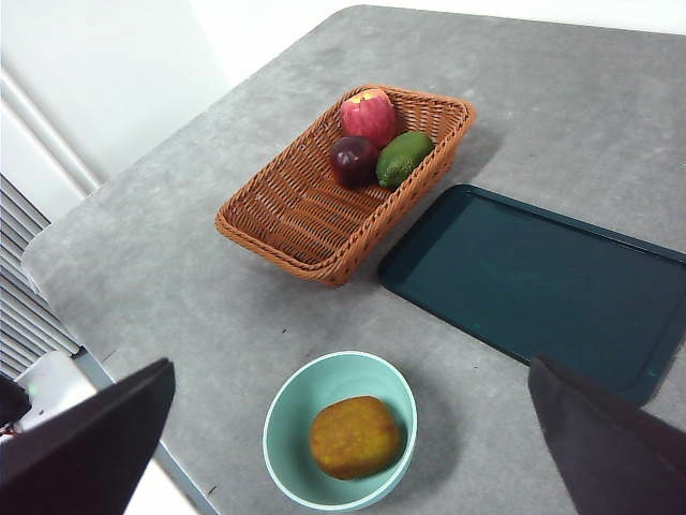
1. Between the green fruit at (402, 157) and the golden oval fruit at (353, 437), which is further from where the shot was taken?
The green fruit
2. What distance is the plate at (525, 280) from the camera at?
About 46.1 cm
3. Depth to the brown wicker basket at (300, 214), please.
About 60.4 cm
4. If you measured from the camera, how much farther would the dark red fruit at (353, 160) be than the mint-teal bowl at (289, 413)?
About 15.8 cm
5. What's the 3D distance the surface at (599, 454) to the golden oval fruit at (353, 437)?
About 29.9 cm
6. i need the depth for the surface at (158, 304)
About 58.3 cm
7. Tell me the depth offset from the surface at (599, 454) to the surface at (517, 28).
About 67.2 cm
